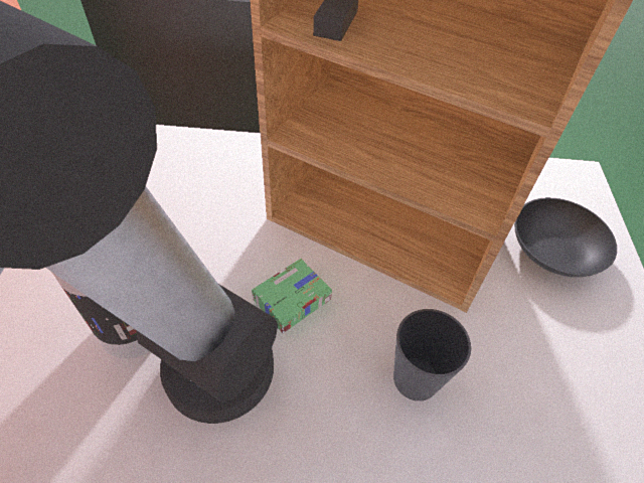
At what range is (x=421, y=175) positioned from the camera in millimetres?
648

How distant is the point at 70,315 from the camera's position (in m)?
0.692

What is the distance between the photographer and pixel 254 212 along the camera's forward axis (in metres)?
0.827

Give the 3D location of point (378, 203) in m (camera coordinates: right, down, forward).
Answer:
(0.098, -0.065, 0.836)

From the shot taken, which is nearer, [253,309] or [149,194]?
[149,194]

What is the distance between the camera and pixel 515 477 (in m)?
0.579

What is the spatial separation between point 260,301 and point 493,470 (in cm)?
36.9

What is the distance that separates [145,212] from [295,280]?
0.403 metres

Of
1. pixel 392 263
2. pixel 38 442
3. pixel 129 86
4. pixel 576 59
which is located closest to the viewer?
pixel 129 86

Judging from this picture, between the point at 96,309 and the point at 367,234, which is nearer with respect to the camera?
the point at 96,309

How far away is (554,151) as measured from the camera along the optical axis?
2.079 meters

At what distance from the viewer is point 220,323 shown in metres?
0.487

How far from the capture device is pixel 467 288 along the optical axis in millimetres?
734

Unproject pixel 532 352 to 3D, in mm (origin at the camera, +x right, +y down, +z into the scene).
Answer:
(299, 158, 683)

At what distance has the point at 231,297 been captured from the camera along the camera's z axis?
1.820 feet

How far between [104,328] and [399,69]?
454 millimetres

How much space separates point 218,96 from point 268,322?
79.2 centimetres
